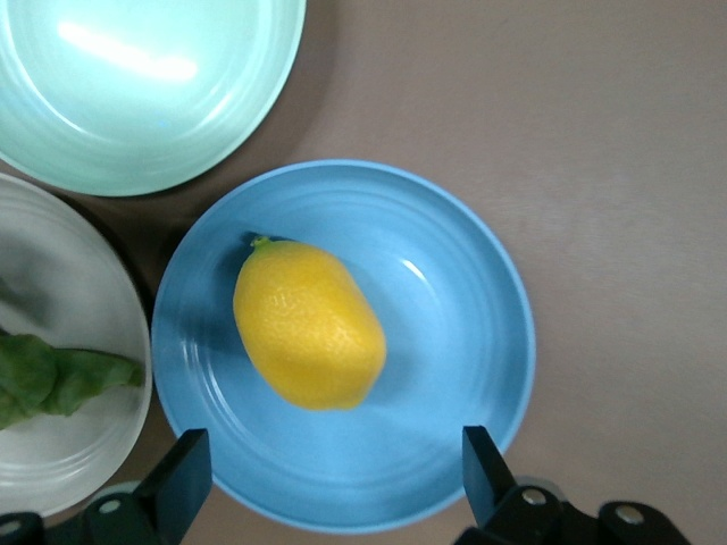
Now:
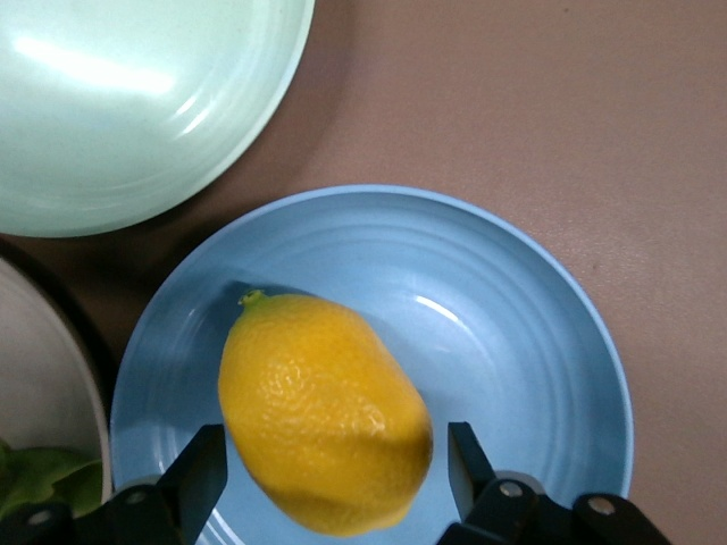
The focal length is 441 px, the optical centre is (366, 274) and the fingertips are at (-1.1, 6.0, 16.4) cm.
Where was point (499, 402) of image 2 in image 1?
[442, 330]
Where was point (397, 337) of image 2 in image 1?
[365, 277]
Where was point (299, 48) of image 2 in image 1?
[293, 51]
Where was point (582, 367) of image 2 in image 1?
[504, 306]
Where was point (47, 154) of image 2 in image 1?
[103, 134]
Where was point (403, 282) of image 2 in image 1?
[371, 235]
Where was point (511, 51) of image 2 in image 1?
[461, 54]
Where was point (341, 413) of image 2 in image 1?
[317, 320]
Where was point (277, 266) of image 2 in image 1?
[277, 220]
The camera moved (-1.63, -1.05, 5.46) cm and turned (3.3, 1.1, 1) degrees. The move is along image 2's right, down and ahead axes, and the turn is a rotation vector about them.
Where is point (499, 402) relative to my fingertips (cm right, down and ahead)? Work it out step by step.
In image 1: (442, 330)
Lens distortion: small
With the camera's turn undone = (442, 330) rotated by (-3.3, -1.1, -1) degrees = (435, 355)
Disparity in x = 435 - 499 = -64 px
Pixels from centre = 435 - 366 = 69 px
Depth = (focal length × move right - pixels from centre × move ahead) / disparity = (441 × (-1.63) - 69 × 5.46) / (-64) = (-718.83 - 376.74) / (-64) = -1095.57 / (-64) = 17.1 cm
Right of the camera = (x - centre x) × depth / focal length = (499 - 366) × 17.1 / 441 = 5.2 cm
Down from the camera = (y - centre y) × depth / focal length = (402 - 274) × 17.1 / 441 = 5.0 cm
From the fingertips = (right, down, depth) - fingertips = (5.2, 5.0, 17.1) - (-1.1, 6.0, 16.4) = (6.3, -1.0, 0.7) cm
Would the fingertips close on that exact spot? no
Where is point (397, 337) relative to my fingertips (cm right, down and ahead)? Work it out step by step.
In image 1: (365, 277)
Lens distortion: small
With the camera's turn undone = (365, 277) rotated by (-3.3, -1.1, -1) degrees = (357, 303)
Disparity in x = 357 - 397 = -40 px
Pixels from centre = 357 - 366 = -9 px
Depth = (focal length × move right - pixels from centre × move ahead) / disparity = (441 × (-1.63) - (-9) × 5.46) / (-40) = (-718.83 - (-49.14)) / (-40) = -669.69 / (-40) = 16.7 cm
Right of the camera = (x - centre x) × depth / focal length = (397 - 366) × 16.7 / 441 = 1.2 cm
Down from the camera = (y - centre y) × depth / focal length = (337 - 274) × 16.7 / 441 = 2.4 cm
From the fingertips = (right, down, depth) - fingertips = (1.2, 2.4, 16.7) - (-1.1, 6.0, 16.4) = (2.3, -3.6, 0.3) cm
Would the fingertips close on that exact spot? no
